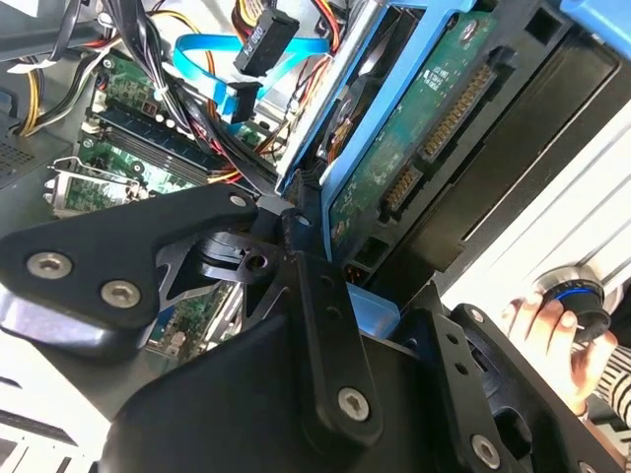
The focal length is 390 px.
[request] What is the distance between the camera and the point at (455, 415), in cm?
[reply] Close to 7.0 centimetres.
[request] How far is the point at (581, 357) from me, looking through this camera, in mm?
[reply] About 414 millimetres from the camera.
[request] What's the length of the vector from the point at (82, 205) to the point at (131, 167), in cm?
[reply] Looks like 6.7 centimetres.
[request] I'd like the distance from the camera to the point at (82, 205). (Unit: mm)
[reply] It's roughly 359 millimetres from the lens.
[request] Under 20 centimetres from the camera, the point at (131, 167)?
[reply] no
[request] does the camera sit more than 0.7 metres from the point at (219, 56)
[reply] no
